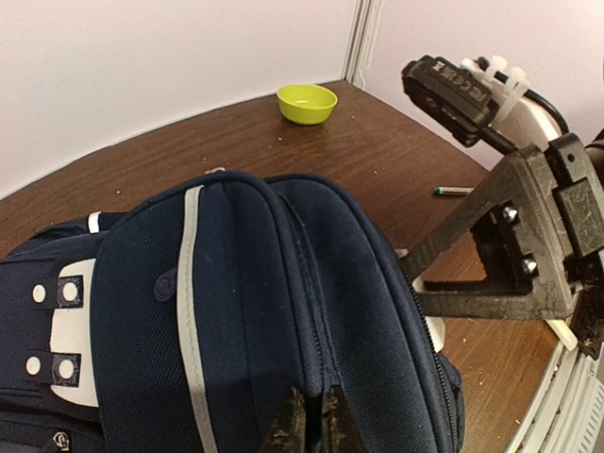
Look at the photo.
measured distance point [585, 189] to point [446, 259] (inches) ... 12.9
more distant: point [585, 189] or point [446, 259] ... point [446, 259]
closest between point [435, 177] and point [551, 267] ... point [551, 267]
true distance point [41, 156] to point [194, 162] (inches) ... 11.3
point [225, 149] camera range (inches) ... 19.4
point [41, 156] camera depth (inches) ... 15.5
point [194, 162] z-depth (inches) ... 18.1
